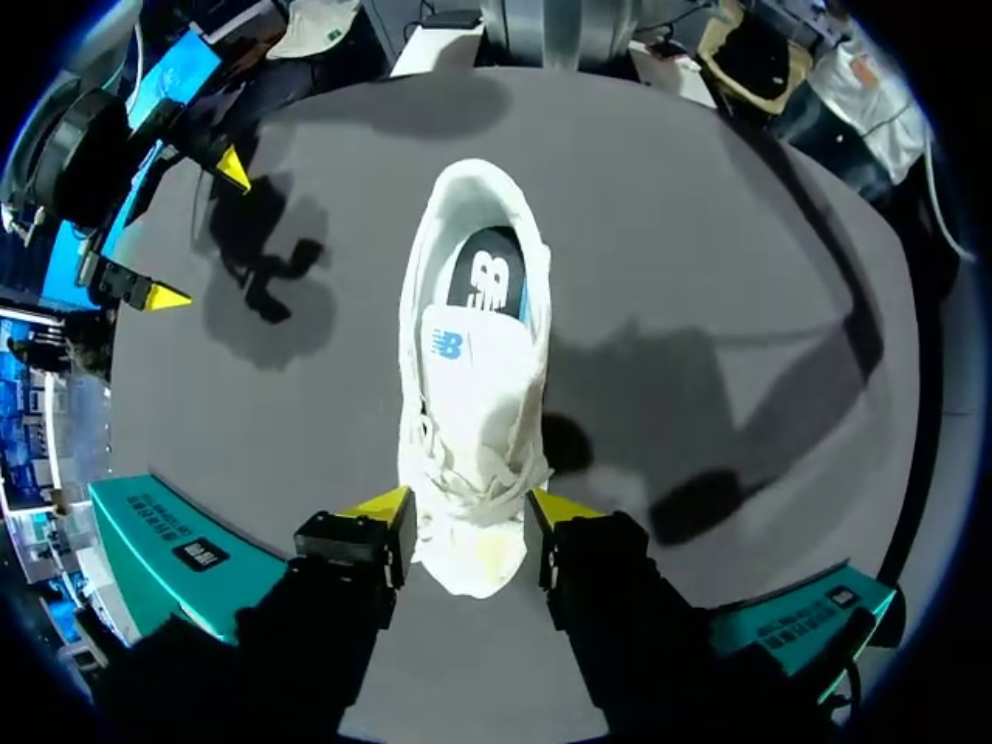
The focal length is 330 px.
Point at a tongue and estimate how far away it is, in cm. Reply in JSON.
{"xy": [464, 380], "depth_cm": 17.9}
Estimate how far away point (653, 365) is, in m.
0.244
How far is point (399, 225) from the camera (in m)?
0.278
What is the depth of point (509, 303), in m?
0.209
